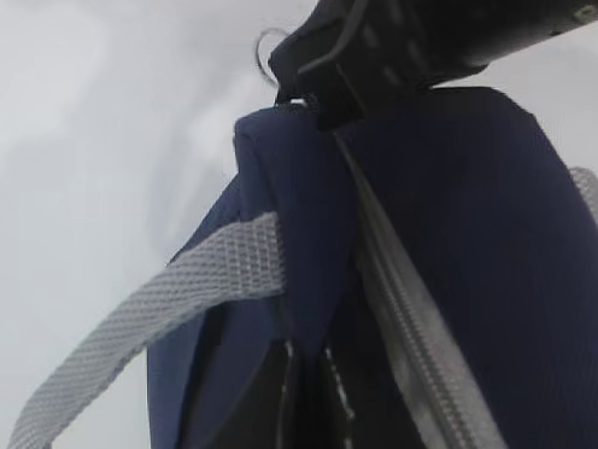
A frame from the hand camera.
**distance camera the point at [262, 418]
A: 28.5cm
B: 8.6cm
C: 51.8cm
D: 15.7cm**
B

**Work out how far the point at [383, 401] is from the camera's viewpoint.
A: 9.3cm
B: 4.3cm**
A

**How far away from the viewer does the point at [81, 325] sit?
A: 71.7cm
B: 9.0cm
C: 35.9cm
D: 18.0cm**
C

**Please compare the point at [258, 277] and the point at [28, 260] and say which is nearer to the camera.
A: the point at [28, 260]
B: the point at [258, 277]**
B

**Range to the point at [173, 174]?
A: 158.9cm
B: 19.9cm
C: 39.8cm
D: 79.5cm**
C

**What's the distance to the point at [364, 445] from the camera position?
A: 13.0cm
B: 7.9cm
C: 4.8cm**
B

